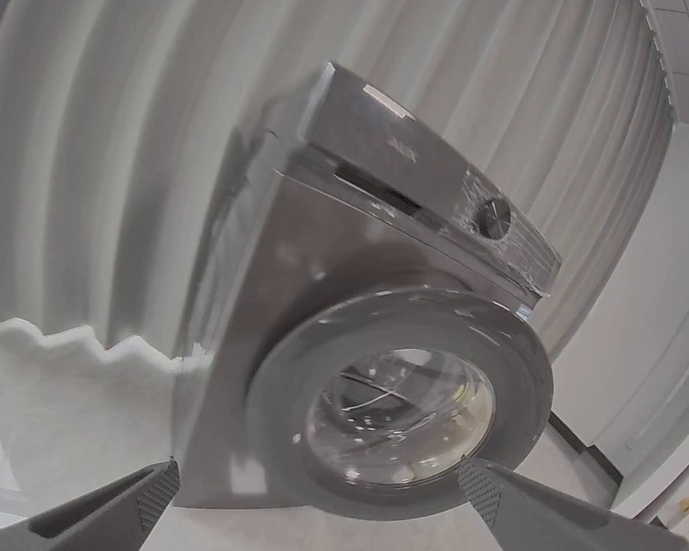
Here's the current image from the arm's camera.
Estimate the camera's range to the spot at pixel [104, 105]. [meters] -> 0.538
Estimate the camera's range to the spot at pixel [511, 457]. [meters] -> 0.418
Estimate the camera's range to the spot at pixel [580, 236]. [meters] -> 1.554
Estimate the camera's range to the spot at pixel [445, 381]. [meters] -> 0.527
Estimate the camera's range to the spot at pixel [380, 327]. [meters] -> 0.352
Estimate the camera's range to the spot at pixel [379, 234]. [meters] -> 0.364
